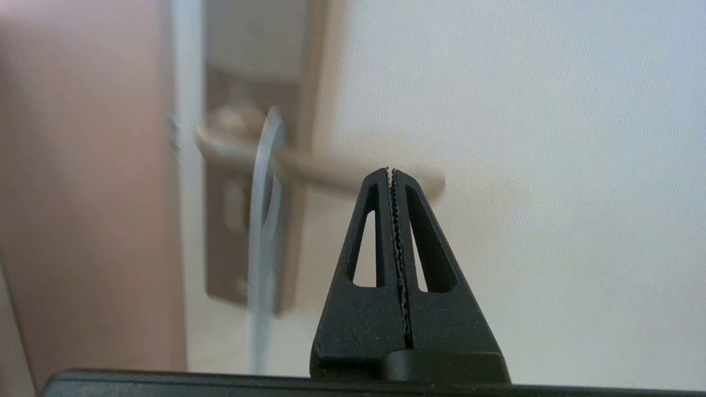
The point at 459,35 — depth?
Somewhere near 19.2 centimeters.
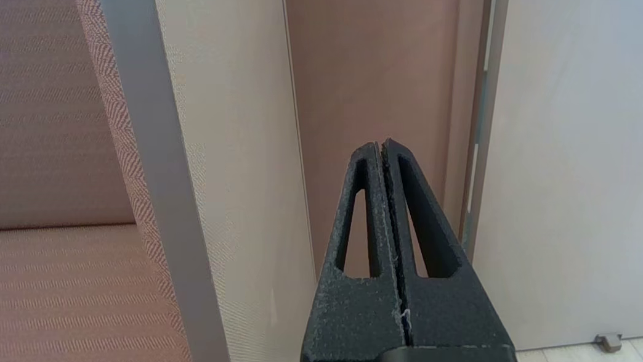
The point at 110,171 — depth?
Somewhere near 56.9 centimeters.
